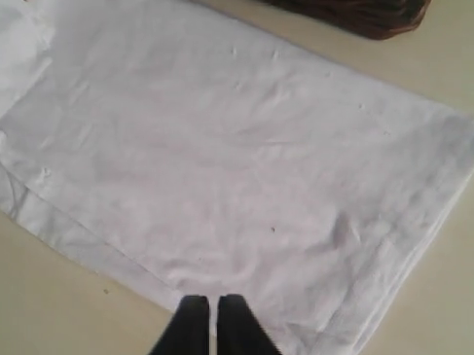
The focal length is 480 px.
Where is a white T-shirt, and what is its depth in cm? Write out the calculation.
Position in the image: (222, 158)
Edges: (88, 266), (222, 15)
Size in the image = √((222 - 88)² + (266 - 15)²) = 285 px
Actual size ≈ 23.5 cm
Depth = focal length × actual size / size in the image = 480 × 23.5 / 285 = 39.6 cm
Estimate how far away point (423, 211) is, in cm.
33.2
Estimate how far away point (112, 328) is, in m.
0.392
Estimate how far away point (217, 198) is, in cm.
37.6
